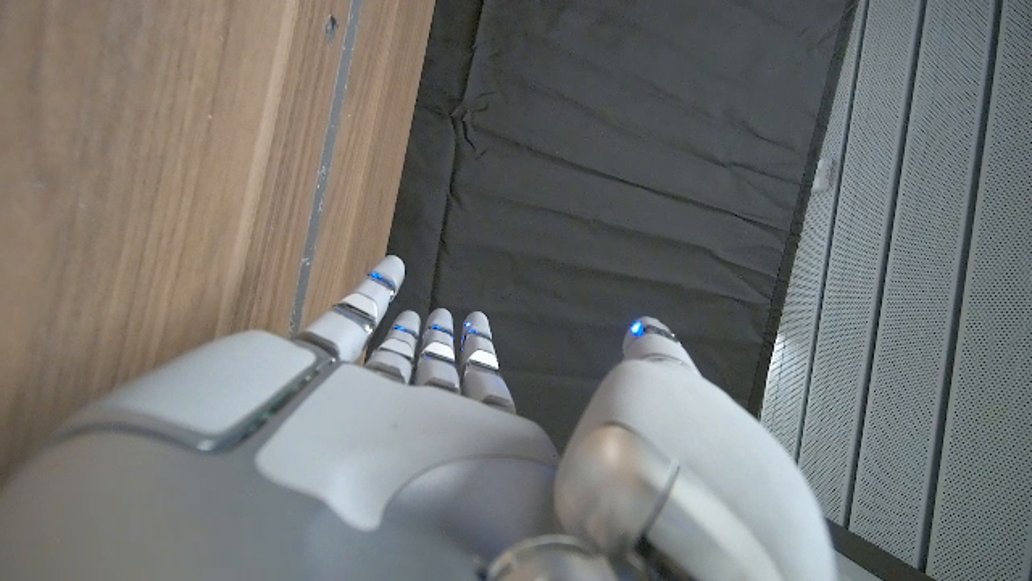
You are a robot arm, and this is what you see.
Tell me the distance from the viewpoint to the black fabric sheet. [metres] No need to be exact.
The depth is 0.70 meters.
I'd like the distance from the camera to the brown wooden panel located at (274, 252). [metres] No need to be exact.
The brown wooden panel located at (274, 252) sits about 0.22 meters away.
